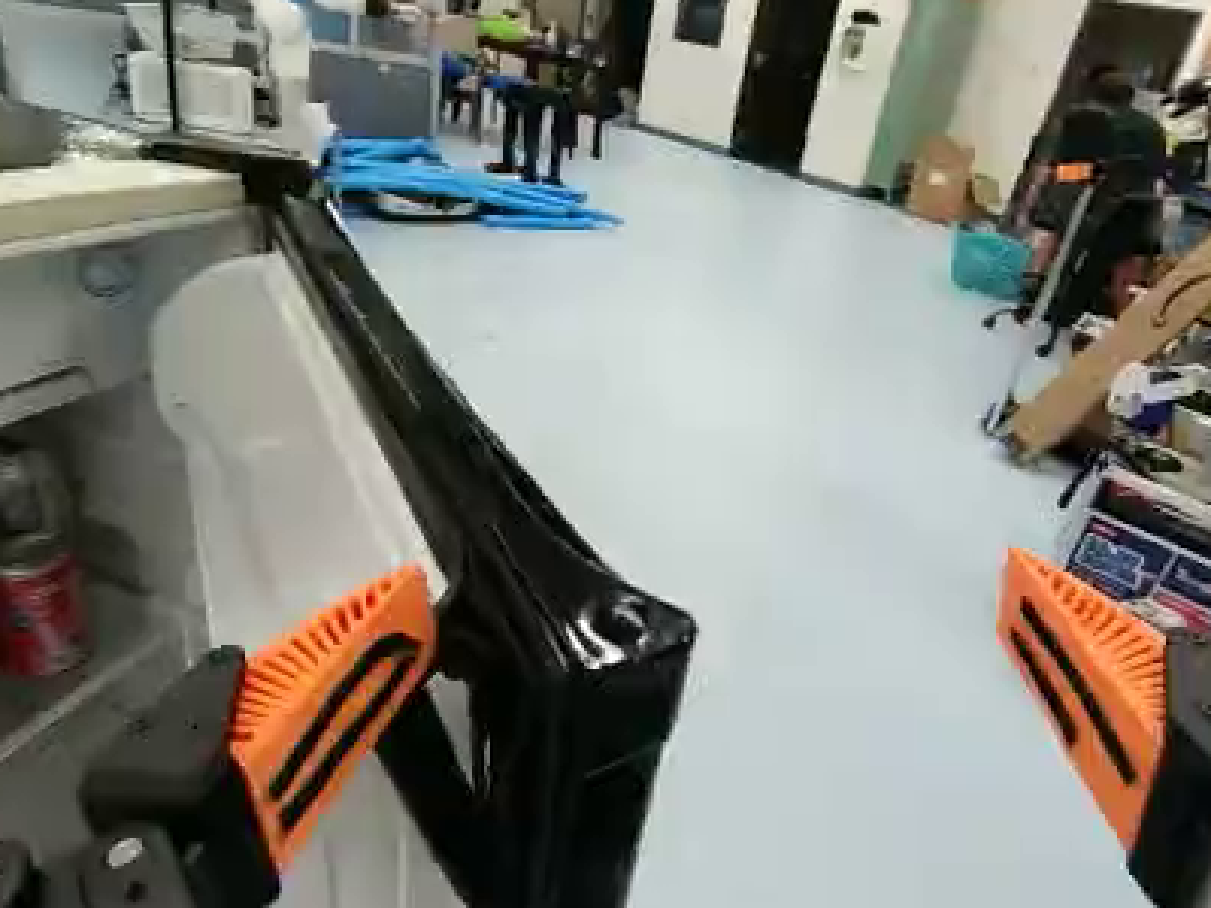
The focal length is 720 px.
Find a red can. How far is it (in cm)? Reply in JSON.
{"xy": [31, 567], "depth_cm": 52.0}
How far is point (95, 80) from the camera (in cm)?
260.9
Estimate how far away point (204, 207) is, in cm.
43.7
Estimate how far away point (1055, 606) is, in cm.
15.1
